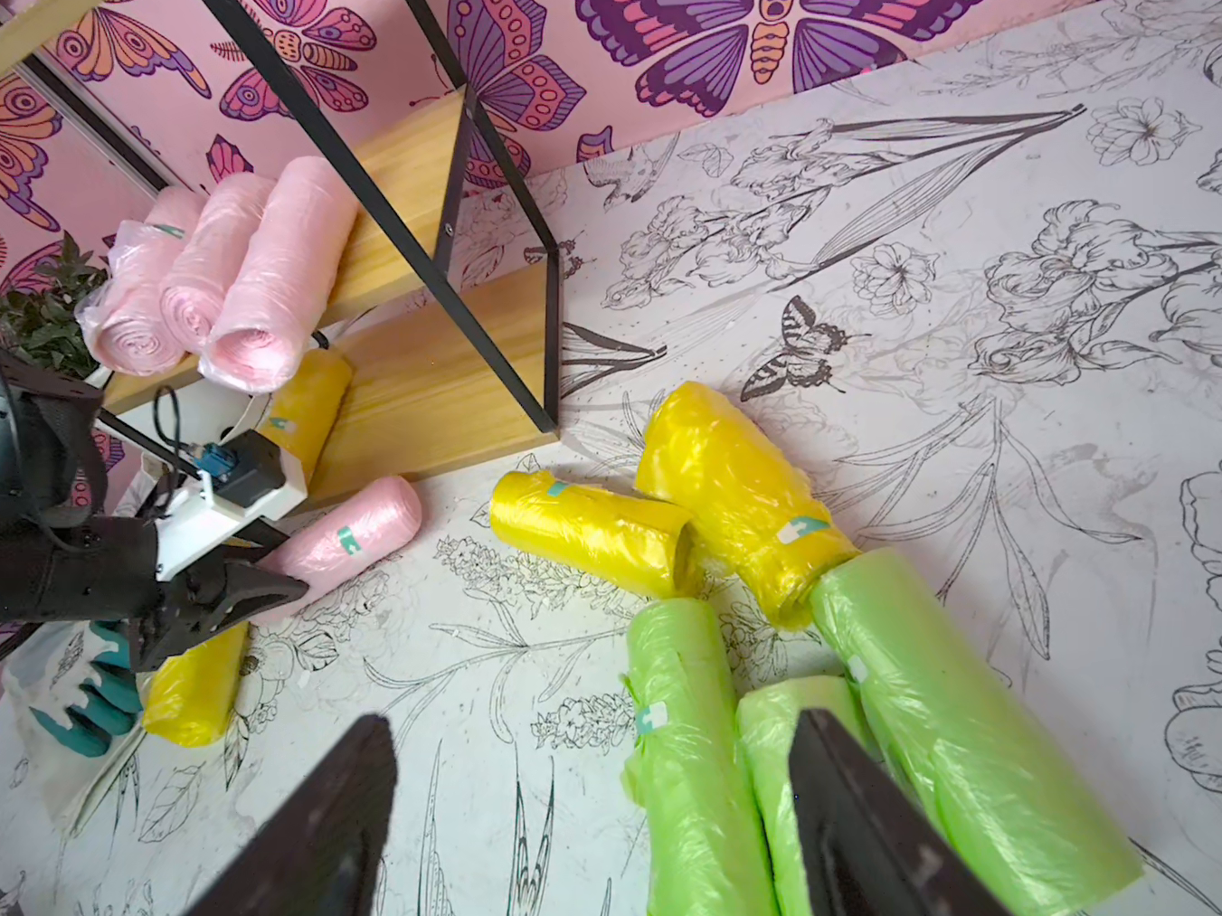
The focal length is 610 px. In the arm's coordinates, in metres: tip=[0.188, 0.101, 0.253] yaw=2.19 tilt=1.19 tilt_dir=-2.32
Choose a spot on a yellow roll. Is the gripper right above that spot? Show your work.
Yellow roll: at (716, 466)
Where the gripper would land: (840, 872)
Gap right in the picture ≈ -0.018 m
Gap up in the picture ≈ 0.169 m
Picture right, in the arm's axes = (cos(yaw), sin(yaw)) = (cos(2.19), sin(2.19)) = (-0.580, 0.814)
Picture up, in the arm's axes = (-sin(yaw), cos(yaw)) = (-0.814, -0.580)
Move = gap right · picture right + gap up · picture up = -0.018 · (-0.580, 0.814) + 0.169 · (-0.814, -0.580) = (-0.127, -0.113) m
Goal = tip + move = (0.188, 0.101) + (-0.127, -0.113) = (0.061, -0.012) m
Length of the move = √((-0.127)² + (-0.113)²) = 0.170 m
Lined up (within 0.02 m)? 0.170 ≥ 0.02, so no
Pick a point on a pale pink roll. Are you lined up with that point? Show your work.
Pale pink roll: at (276, 300)
Where the gripper would land: (840, 872)
Gap right in the picture ≈ -0.203 m
Gap up in the picture ≈ 0.221 m
Picture right, in the arm's axes = (cos(yaw), sin(yaw)) = (cos(2.19), sin(2.19)) = (-0.580, 0.814)
Picture up, in the arm's axes = (-sin(yaw), cos(yaw)) = (-0.814, -0.580)
Move = gap right · picture right + gap up · picture up = -0.203 · (-0.580, 0.814) + 0.221 · (-0.814, -0.580) = (-0.062, -0.293) m
Goal = tip + move = (0.188, 0.101) + (-0.062, -0.293) = (0.126, -0.192) m
Length of the move = √((-0.062)² + (-0.293)²) = 0.299 m
Lined up (within 0.02 m)? 0.299 ≥ 0.02, so no
